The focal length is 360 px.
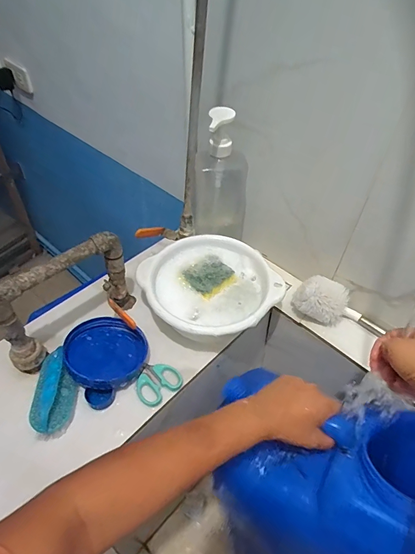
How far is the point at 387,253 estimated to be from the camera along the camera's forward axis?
1.769 ft

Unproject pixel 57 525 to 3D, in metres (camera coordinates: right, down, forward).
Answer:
(-0.114, 0.189, 0.276)

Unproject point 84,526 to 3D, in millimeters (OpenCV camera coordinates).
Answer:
(-97, 198, 287)

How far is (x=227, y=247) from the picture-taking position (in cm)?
65.2

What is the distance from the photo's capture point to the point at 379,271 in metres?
0.56

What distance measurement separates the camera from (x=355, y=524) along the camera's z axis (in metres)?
0.43

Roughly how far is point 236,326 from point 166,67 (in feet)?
3.12

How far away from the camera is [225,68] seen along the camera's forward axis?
572 millimetres

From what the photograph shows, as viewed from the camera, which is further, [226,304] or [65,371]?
[226,304]

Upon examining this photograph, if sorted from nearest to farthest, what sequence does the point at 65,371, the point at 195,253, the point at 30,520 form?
1. the point at 30,520
2. the point at 65,371
3. the point at 195,253

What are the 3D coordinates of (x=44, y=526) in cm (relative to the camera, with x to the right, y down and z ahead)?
(-12.3, 18.8, 27.3)

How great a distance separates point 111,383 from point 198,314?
0.537 feet

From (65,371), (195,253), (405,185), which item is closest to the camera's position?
(405,185)

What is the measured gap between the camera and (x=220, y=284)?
23.65 inches

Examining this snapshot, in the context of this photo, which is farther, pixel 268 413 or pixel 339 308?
pixel 339 308

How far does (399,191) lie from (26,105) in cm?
134.4

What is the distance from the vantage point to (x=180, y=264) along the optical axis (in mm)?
625

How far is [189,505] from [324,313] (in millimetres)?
530

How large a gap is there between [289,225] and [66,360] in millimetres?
428

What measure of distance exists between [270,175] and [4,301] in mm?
462

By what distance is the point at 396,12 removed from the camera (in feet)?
1.32

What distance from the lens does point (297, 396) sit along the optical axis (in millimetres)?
434

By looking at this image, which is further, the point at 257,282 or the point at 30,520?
the point at 257,282
